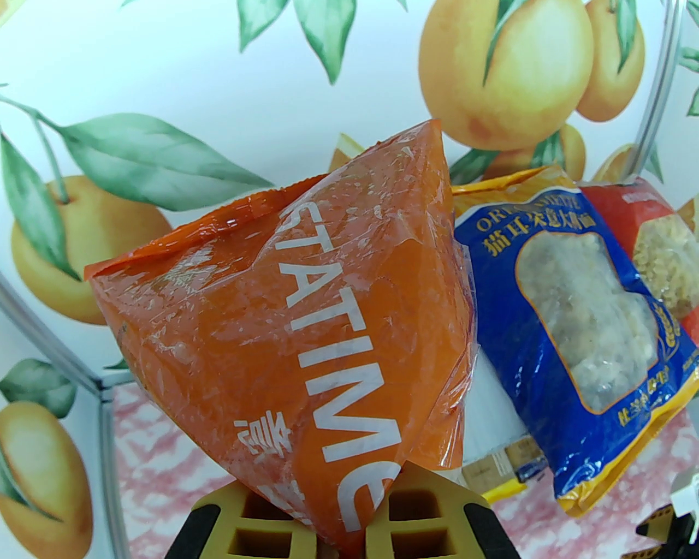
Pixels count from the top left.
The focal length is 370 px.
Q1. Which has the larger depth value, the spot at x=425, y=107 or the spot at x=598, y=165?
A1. the spot at x=598, y=165

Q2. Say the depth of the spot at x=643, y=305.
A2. 19.9 cm

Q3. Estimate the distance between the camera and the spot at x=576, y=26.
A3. 32.2 cm

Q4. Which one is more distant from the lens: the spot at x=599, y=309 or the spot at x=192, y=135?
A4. the spot at x=192, y=135

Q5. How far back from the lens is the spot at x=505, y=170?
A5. 51.0 cm

